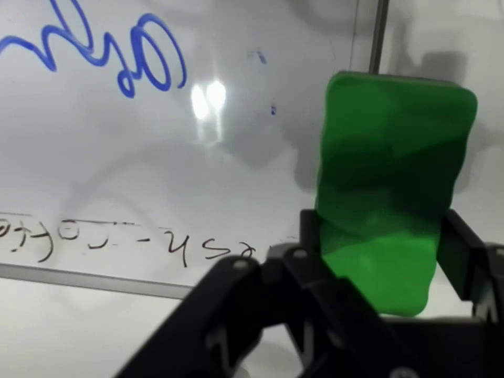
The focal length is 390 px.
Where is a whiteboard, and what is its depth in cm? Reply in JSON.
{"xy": [176, 172], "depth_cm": 25.9}
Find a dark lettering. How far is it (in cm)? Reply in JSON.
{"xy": [145, 240], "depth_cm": 28.3}
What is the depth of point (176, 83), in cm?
23.5
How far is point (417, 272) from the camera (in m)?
0.165
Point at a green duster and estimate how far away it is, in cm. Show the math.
Pixel: (394, 132)
Edges: (317, 186), (451, 201)
Size in pixels = sqrt((451 - 317)**2 + (201 - 186)**2) = 135 px
True size ~ 5.3 cm
Distance from the camera = focal length * true size / size in pixels = 390 * 5.3 / 135 = 15.3 cm
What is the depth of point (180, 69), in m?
0.231
